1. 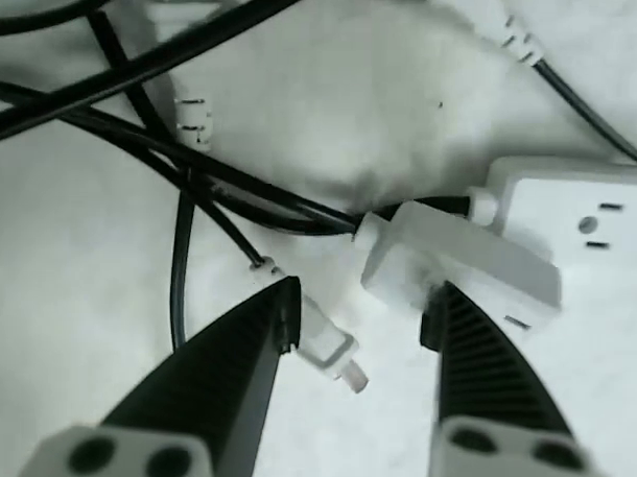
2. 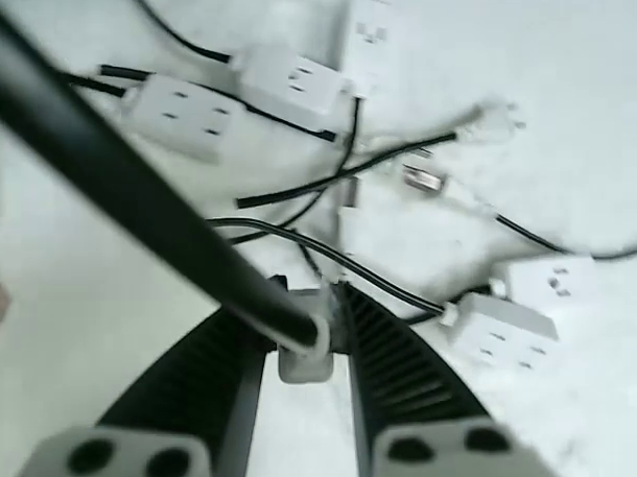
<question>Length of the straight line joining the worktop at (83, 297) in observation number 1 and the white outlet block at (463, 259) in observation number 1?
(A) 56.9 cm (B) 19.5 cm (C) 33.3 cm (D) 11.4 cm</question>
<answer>D</answer>
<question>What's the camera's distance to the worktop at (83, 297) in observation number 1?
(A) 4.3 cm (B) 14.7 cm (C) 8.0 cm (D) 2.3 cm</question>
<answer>B</answer>
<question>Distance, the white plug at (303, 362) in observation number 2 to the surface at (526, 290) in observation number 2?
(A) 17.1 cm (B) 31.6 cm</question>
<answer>A</answer>
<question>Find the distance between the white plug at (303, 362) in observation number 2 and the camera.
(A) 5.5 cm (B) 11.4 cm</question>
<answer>B</answer>
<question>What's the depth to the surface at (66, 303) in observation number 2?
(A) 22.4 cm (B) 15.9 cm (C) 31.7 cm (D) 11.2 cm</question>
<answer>A</answer>
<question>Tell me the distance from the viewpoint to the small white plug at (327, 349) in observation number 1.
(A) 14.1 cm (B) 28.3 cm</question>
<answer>A</answer>
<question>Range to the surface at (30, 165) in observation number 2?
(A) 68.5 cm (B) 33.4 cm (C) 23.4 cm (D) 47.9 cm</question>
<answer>C</answer>
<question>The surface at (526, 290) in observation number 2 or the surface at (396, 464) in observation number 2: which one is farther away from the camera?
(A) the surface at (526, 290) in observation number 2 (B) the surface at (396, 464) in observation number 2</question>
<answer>A</answer>
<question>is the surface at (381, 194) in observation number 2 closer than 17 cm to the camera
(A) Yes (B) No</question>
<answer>B</answer>
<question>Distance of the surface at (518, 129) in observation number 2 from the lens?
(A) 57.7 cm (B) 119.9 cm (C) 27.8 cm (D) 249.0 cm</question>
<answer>C</answer>
